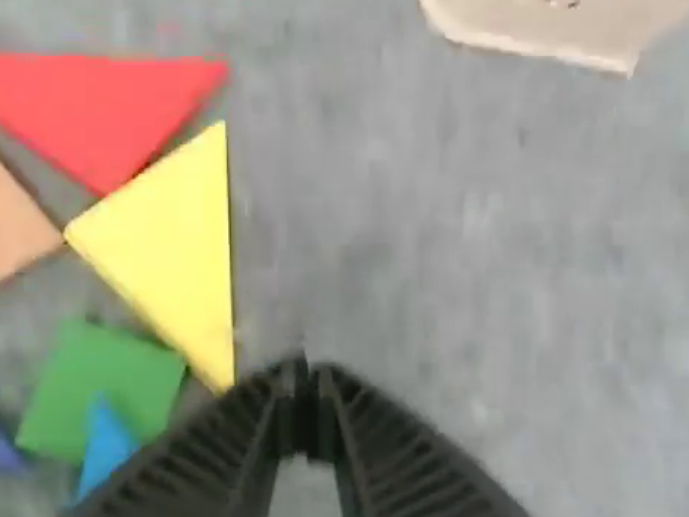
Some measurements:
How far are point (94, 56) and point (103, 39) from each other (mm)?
8 mm.
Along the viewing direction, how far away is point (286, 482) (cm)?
20.1 cm.
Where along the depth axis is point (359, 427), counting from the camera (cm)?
10.6 cm.
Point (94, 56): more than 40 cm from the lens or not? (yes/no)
No.
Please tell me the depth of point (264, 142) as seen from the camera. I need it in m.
0.231 m.
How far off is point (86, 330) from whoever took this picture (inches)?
7.3 in.
